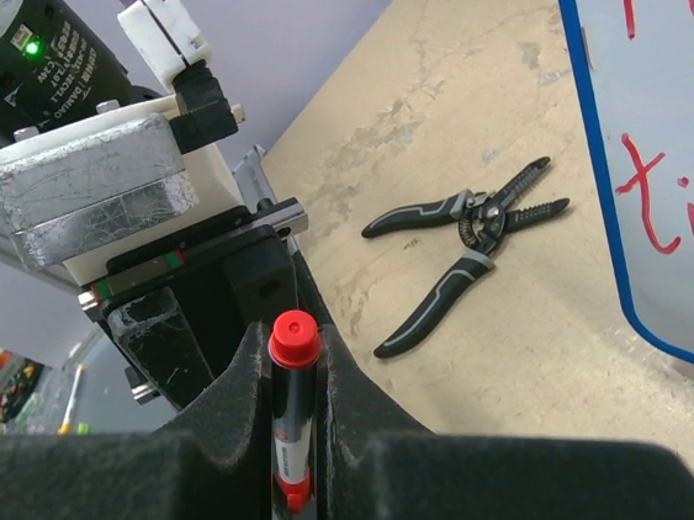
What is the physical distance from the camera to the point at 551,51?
1.387 feet

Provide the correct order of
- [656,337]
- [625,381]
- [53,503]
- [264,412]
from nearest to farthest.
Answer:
1. [53,503]
2. [264,412]
3. [656,337]
4. [625,381]

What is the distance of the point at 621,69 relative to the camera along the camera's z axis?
183 millimetres

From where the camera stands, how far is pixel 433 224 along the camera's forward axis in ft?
1.369

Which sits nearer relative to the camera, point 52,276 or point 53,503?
point 53,503

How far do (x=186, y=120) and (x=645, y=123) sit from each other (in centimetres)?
15.2

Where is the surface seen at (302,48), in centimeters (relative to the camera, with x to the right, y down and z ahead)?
(-5.7, -26.6, 68.0)

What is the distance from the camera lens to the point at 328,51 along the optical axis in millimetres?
689

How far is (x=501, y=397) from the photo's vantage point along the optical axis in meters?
0.313

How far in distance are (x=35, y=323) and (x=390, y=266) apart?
641mm

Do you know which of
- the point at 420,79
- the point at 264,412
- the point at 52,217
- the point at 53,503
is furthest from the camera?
the point at 420,79

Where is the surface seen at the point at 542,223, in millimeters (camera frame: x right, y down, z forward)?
(123, -23, 351)

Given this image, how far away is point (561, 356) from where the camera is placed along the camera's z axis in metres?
0.300

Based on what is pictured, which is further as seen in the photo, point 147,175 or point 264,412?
point 147,175

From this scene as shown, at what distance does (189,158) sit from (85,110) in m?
0.056

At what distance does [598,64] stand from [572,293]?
15.7cm

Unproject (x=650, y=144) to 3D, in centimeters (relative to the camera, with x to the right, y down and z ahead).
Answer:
(10.3, -3.9, 19.2)

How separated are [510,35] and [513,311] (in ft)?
0.849

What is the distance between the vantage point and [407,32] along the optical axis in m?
0.600

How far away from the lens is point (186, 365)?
0.170 meters

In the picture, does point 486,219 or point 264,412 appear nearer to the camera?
point 264,412

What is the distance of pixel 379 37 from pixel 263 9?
0.143 m

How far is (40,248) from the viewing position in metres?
0.110
